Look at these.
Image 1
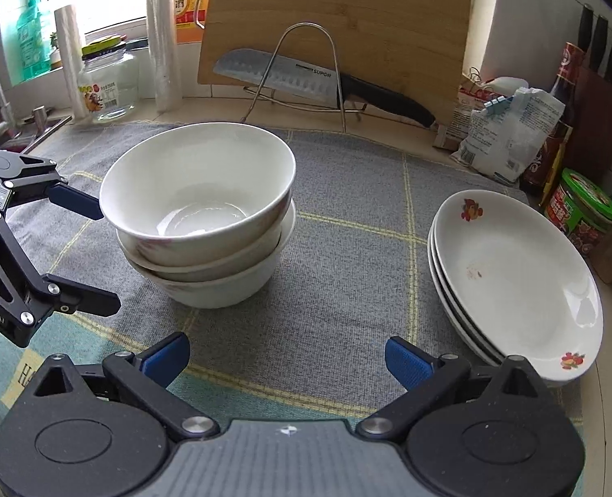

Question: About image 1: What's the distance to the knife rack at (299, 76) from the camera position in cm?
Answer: 34.5 cm

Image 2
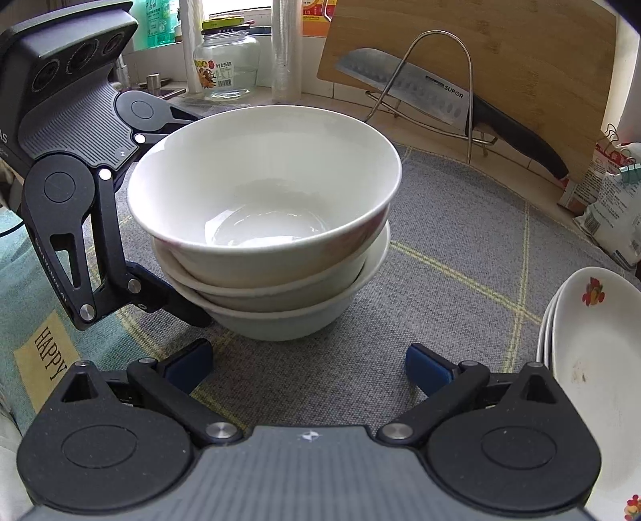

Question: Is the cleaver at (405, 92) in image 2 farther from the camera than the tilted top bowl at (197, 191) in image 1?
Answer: Yes

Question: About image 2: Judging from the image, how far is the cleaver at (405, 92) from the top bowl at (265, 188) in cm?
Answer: 24.7 cm

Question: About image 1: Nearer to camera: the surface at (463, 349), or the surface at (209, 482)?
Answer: The surface at (209, 482)

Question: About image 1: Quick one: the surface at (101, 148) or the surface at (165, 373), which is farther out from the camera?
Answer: The surface at (101, 148)

